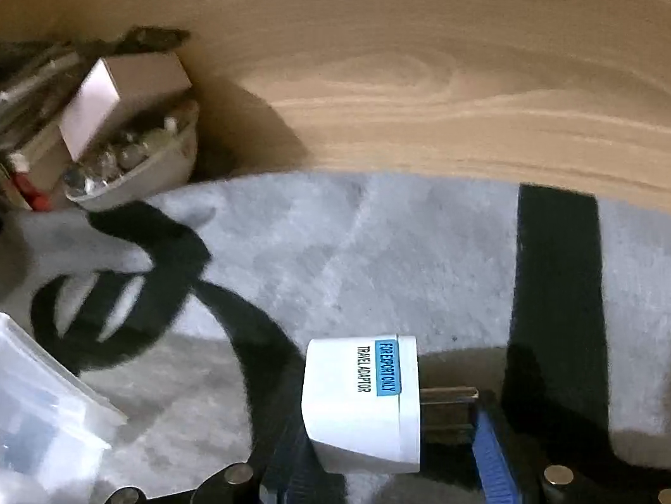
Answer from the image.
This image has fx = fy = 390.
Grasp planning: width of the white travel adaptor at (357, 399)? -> roughly 2.8 centimetres
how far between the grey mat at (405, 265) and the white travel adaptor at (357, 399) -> roughly 8.8 centimetres
